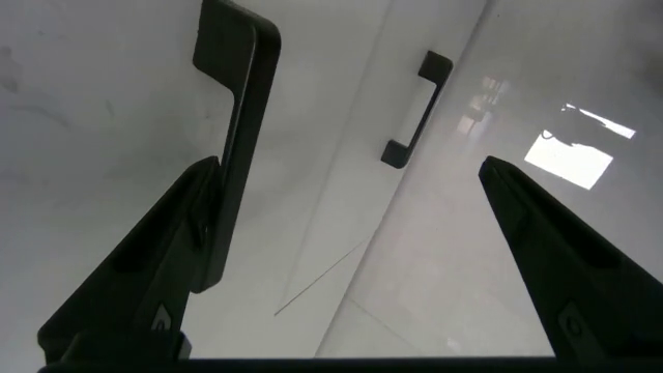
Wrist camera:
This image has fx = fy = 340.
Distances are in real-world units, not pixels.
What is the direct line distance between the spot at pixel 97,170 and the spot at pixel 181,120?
2.9 cm.
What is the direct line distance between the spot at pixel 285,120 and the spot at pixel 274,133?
0.9 cm.
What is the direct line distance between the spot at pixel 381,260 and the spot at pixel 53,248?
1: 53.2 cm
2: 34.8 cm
1
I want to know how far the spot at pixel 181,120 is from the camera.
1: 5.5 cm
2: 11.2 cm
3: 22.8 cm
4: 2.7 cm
2
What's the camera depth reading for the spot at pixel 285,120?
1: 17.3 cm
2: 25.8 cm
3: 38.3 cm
1
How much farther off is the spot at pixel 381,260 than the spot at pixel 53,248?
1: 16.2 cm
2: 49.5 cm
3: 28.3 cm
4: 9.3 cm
2
